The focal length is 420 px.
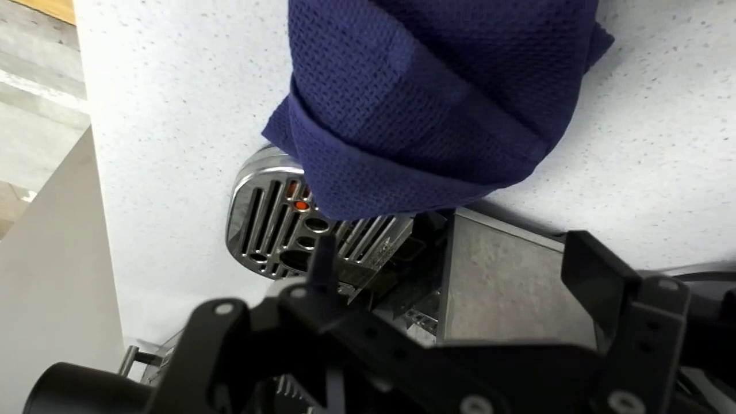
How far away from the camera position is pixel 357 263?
379mm

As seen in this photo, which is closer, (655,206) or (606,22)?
(606,22)

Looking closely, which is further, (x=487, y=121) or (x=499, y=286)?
(x=499, y=286)

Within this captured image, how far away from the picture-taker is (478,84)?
241 mm

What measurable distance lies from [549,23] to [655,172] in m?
0.173

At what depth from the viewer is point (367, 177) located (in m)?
0.237

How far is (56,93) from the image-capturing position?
58.24 inches

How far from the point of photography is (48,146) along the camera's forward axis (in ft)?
5.638

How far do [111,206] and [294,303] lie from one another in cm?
41.5

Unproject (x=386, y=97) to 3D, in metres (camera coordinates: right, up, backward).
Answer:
(0.007, 0.053, -0.213)

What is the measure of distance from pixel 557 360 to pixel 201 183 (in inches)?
14.25

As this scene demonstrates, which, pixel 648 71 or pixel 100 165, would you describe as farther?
pixel 100 165

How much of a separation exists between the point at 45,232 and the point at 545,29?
3.966 ft

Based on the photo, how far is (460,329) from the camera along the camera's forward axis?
0.892 ft

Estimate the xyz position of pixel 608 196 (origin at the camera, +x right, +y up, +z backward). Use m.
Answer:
(0.189, 0.005, -0.336)

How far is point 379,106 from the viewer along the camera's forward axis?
8.50 inches

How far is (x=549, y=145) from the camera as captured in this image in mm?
262
